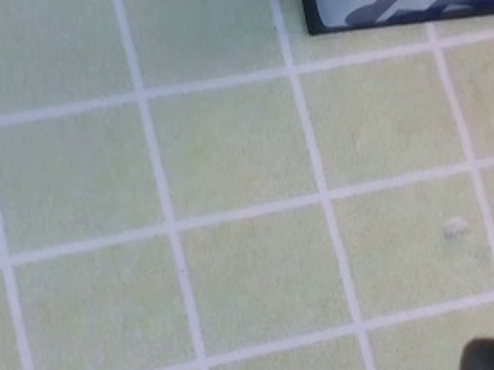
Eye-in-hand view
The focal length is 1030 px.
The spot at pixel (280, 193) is 0.0 cm above the work surface.
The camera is 28.5 cm above the work surface.
